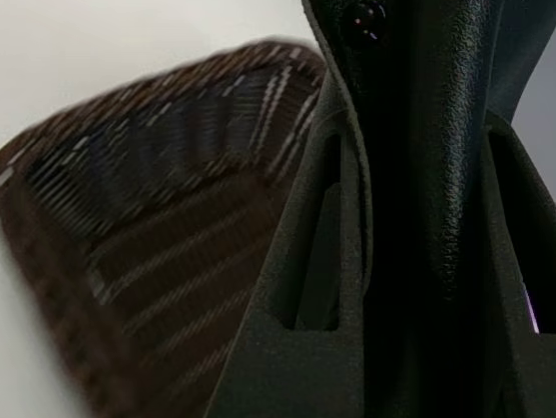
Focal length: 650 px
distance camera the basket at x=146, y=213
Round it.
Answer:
18 in.
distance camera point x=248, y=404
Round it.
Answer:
3 in.
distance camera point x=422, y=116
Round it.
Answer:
4 in.
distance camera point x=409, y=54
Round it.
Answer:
4 in.
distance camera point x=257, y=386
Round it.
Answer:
3 in.
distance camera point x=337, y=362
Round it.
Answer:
3 in.
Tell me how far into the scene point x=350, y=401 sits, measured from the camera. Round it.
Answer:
3 in.
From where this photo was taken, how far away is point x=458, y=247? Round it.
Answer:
4 in.
